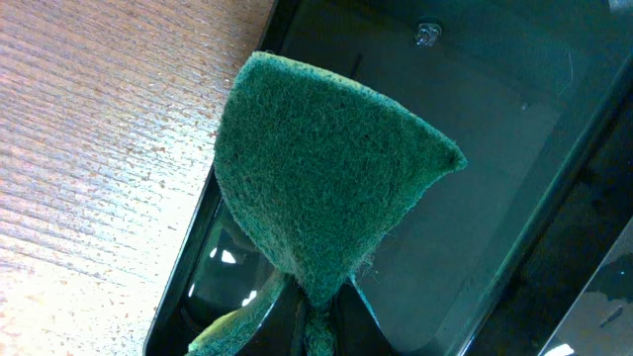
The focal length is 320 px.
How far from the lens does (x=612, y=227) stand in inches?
6.07

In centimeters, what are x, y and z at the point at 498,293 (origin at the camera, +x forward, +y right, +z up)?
(19.3, 10.7, -7.0)

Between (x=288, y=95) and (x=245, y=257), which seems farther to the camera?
(x=245, y=257)

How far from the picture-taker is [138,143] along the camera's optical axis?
147 millimetres

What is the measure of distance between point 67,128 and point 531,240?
0.808ft

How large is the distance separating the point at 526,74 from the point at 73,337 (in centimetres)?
27.5

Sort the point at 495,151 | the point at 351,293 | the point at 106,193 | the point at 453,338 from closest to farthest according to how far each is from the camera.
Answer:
1. the point at 351,293
2. the point at 106,193
3. the point at 495,151
4. the point at 453,338

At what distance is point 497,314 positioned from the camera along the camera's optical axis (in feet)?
0.623

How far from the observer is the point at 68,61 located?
0.135 meters

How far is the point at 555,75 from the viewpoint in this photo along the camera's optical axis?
16.7 cm

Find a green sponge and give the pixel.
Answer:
(316, 198)

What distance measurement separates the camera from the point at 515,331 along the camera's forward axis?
178 mm

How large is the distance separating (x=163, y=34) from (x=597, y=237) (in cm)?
22.6

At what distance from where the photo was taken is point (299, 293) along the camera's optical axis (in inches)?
3.11

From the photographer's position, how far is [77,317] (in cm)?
16.5

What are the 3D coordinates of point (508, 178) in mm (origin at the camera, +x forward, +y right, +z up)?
(180, 105, 0)

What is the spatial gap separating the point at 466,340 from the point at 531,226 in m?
0.081

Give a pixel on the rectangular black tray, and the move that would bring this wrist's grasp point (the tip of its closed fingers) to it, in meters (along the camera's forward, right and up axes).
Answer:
[475,198], offset (0.085, 0.087, 0.022)

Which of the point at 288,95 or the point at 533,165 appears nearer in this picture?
the point at 288,95
